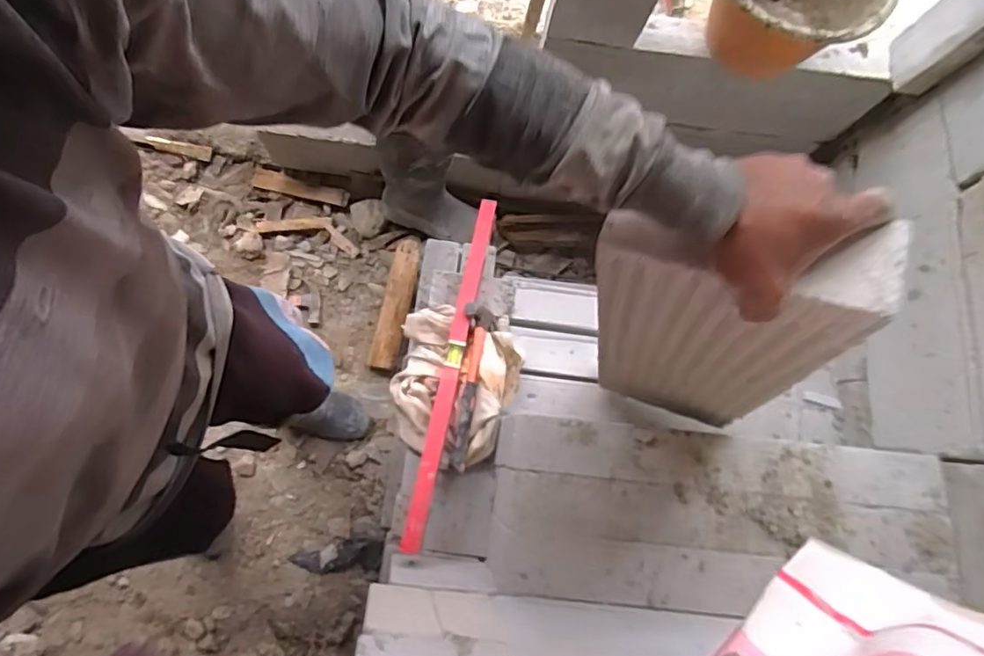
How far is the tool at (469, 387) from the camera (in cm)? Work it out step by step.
Edge pixels: (486, 307), (451, 468)
Actual size parallel to the image plane ≈ 27.0 cm
Size in the image = √((486 − 451)² + (468 − 307)²) = 165 px
Focal length ≈ 570 px
Distance = focal length × actual size / size in the image = 570 × 27.0 / 165 = 93.3 cm
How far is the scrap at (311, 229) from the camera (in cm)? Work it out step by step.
Edge pixels: (253, 226), (360, 251)
Actual size parallel to the image plane ≈ 28.8 cm
Size in the image = √((360 − 253)² + (251 − 226)²) = 110 px
Distance = focal length × actual size / size in the image = 570 × 28.8 / 110 = 149.2 cm
